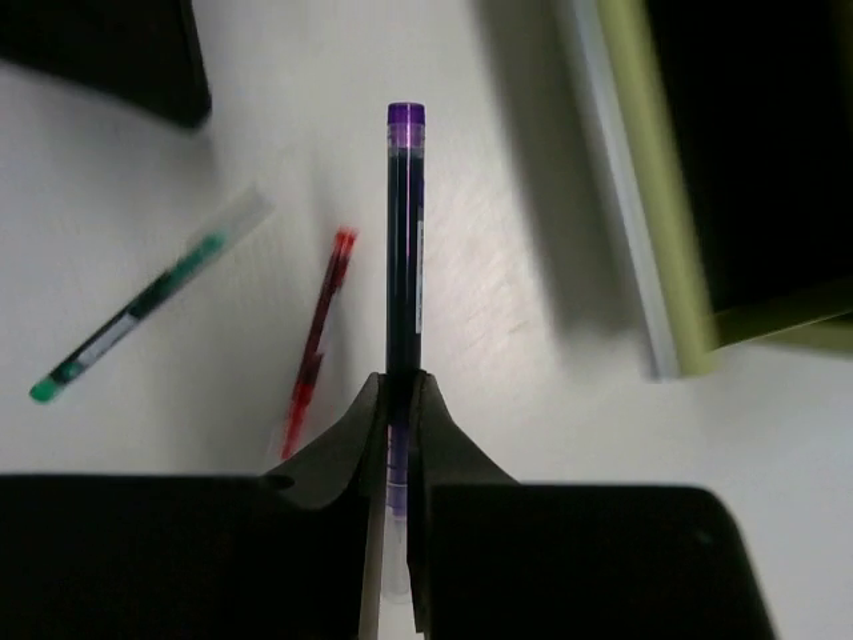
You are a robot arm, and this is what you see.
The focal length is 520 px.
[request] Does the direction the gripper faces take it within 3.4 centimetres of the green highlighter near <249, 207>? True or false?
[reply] false
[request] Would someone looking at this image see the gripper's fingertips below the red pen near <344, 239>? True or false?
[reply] true
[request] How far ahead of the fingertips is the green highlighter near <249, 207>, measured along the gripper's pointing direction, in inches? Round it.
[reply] 5
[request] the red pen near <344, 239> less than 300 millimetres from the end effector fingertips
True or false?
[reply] true
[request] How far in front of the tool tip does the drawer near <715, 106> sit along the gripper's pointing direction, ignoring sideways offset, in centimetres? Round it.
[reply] 16
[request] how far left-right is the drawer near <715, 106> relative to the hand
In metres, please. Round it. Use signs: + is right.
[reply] +0.14
